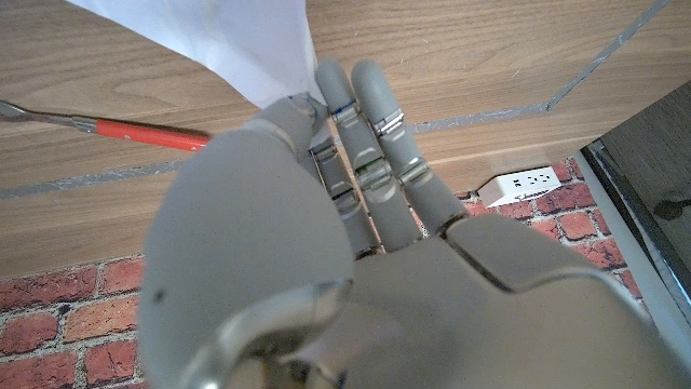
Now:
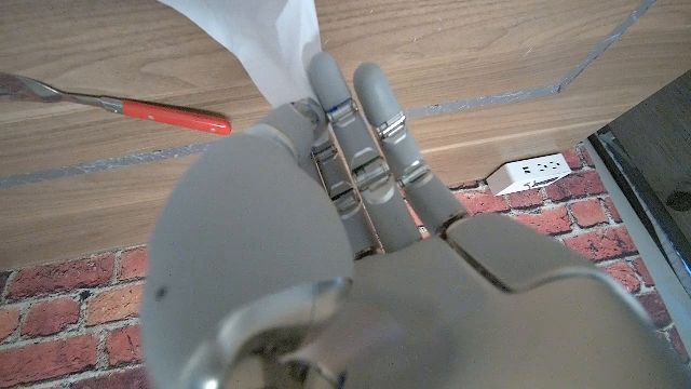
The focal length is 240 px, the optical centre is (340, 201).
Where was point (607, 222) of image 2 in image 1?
[595, 234]
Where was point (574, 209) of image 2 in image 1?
[563, 221]
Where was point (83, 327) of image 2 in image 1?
[61, 344]
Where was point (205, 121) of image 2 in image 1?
[186, 140]
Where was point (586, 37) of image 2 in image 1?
[574, 59]
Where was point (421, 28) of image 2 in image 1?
[408, 50]
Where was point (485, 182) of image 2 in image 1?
[476, 193]
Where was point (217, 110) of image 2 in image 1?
[199, 129]
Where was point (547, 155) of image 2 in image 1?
[538, 168]
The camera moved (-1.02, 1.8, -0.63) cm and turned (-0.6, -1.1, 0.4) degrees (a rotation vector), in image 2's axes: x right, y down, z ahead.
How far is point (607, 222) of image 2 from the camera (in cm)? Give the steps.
In image 1: (595, 234)
Lens distortion: small
Corrected for the turn = (595, 234) rotated by (0.6, 1.1, -0.4) degrees = (605, 230)
Parallax in y = 230 - 222 = 8 px, too small to triangulate
Depth by eye ~ 59.8 cm
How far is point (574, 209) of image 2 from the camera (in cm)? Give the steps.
In image 1: (563, 221)
Lens distortion: small
Corrected for the turn = (563, 221) rotated by (0.6, 1.1, -0.4) degrees = (572, 217)
Parallax in y = 217 - 209 = 8 px, too small to triangulate
Depth by eye ~ 60.3 cm
